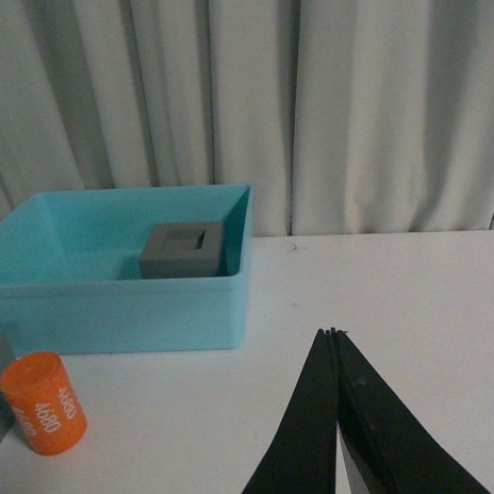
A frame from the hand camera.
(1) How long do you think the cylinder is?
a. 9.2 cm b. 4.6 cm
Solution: a. 9.2 cm
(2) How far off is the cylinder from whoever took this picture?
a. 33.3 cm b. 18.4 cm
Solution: a. 33.3 cm
